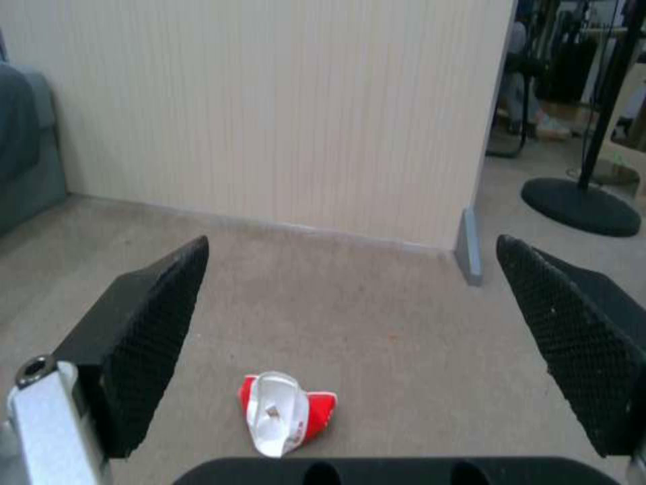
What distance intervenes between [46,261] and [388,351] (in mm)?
843

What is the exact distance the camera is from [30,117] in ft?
2.954

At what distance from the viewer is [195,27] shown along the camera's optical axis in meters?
0.857

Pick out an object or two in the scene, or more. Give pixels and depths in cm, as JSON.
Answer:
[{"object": "red-white packet", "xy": [286, 412], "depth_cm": 47.8}]

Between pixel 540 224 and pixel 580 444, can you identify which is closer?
pixel 580 444

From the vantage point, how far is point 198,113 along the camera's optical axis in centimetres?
94.7

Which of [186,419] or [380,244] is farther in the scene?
[380,244]

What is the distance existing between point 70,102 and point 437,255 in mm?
1159

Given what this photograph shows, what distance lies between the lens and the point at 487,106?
846 mm

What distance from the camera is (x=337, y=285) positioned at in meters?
0.836

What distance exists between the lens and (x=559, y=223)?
4.136ft

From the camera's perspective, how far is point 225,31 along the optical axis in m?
0.851

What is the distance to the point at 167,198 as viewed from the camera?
3.492ft

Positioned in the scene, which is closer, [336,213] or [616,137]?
[336,213]

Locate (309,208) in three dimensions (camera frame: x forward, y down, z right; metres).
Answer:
(1.015, -0.081, -0.044)

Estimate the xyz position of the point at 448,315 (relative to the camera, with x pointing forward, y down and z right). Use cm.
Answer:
(78.5, 12.9, 29.6)

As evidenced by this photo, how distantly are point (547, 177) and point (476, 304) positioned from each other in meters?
1.247

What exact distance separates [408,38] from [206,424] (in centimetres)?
76.2
